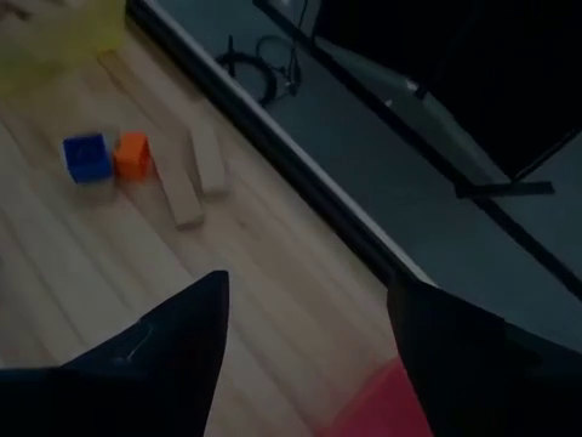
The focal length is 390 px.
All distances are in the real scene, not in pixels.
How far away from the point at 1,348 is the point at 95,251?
9.5cm

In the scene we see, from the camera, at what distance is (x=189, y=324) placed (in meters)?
0.073

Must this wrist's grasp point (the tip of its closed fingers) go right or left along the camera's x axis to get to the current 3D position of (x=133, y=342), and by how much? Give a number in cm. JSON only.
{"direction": "left", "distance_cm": 3.2}

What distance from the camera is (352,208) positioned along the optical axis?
379 mm

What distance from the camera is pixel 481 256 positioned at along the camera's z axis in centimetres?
143.7

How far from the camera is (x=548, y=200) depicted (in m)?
1.628

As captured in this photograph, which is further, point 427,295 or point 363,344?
point 363,344

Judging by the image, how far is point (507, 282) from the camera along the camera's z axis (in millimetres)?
1410

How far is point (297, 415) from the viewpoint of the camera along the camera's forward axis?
0.300 m

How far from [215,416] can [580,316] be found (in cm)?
155.6

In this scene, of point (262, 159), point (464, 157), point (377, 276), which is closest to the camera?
point (377, 276)

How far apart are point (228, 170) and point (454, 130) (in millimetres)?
1499

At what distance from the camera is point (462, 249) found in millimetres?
1435

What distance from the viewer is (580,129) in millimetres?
1263

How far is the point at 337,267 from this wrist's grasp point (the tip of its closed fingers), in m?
0.259

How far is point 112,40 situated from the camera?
1.368ft

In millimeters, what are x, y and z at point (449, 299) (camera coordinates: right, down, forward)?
(35, 18, 89)

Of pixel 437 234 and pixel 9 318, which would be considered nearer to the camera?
pixel 9 318

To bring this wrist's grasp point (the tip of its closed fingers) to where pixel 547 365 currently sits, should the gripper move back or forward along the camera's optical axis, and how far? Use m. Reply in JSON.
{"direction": "back", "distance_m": 0.048}

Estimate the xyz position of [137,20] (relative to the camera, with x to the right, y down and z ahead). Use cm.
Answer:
(-17.8, -23.0, 44.8)

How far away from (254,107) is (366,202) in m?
1.088

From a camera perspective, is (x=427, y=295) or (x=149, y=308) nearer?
(x=427, y=295)

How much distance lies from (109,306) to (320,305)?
174mm

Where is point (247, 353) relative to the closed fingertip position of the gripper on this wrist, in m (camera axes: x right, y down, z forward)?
(-0.041, 0.089, 0.204)

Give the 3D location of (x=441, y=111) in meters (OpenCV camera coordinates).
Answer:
(0.633, -0.452, 1.684)

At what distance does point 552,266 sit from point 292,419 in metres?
1.521

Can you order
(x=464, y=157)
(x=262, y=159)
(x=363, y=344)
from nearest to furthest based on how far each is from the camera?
(x=363, y=344), (x=262, y=159), (x=464, y=157)
